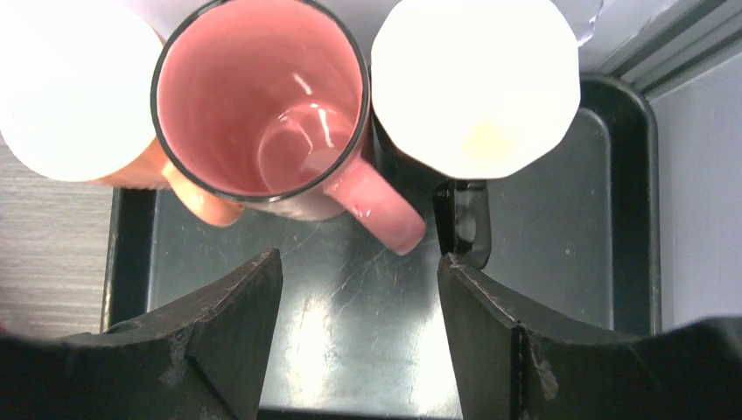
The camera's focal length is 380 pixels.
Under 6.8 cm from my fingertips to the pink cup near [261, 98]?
no
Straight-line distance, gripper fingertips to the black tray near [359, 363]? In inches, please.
5.1 in
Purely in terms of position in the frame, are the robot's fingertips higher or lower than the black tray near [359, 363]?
higher
